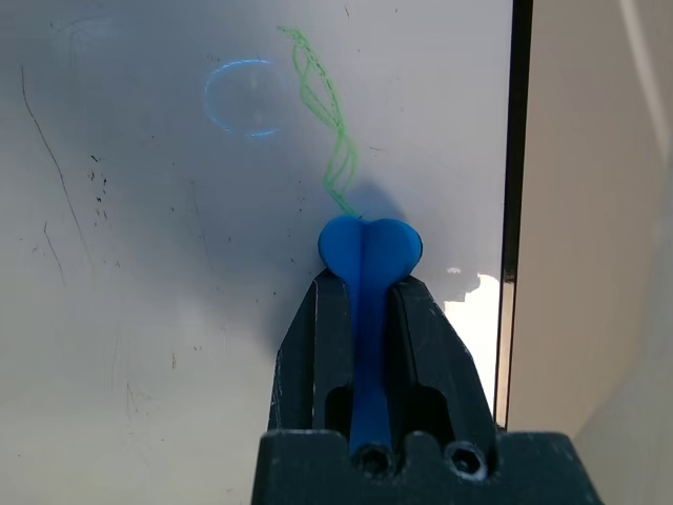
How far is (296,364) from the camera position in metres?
0.083

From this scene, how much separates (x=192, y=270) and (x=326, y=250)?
0.195 feet

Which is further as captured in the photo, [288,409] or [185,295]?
[185,295]

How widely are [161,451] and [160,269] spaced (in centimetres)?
8.2

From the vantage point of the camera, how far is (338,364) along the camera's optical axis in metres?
0.081

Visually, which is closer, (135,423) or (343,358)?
(343,358)

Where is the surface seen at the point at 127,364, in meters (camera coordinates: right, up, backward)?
(-0.078, -0.043, -0.157)

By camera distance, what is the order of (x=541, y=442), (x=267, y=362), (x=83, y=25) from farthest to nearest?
(x=267, y=362), (x=83, y=25), (x=541, y=442)

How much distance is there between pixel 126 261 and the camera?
144 mm

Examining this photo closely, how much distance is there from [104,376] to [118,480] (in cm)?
5.0

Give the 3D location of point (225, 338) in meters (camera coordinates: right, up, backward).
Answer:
(-0.040, -0.033, -0.157)

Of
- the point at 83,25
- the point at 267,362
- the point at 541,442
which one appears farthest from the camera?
the point at 267,362

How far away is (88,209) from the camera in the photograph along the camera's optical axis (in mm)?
134

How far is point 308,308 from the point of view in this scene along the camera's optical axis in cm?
9.9

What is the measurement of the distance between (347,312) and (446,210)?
0.063m

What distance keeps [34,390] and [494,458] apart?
16.7cm

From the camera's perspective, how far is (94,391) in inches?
6.26

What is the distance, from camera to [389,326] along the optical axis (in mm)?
105

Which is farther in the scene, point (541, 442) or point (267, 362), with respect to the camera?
point (267, 362)

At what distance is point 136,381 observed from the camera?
16.0cm

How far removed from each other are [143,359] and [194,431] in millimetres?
39

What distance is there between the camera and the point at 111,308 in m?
0.149

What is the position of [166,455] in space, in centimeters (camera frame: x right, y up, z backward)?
(-6.9, -8.5, -17.2)
